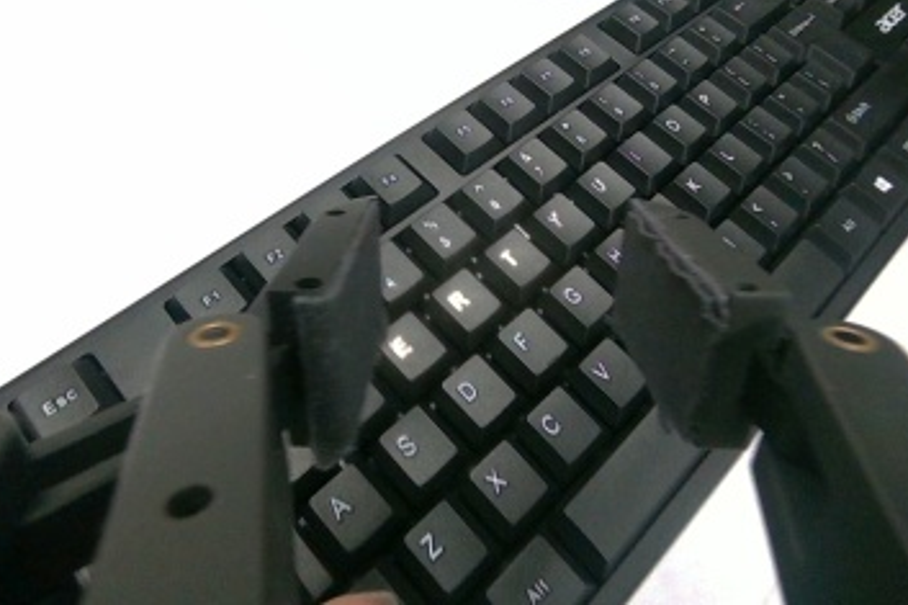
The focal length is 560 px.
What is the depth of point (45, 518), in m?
0.061
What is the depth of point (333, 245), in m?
0.092
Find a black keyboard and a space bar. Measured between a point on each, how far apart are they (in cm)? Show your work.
Black keyboard: pixel (785, 109), depth: about 18.4 cm
Space bar: pixel (613, 508), depth: about 12.3 cm
Difference across the image: about 13.2 cm
Depth difference = 18.4 - 12.3 = 6.1 cm
Straight-line distance = sqrt(difference across the image^2 + depth difference^2) = sqrt(13.2^2 + 6.1^2) = 14.5 cm
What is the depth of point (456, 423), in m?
0.131
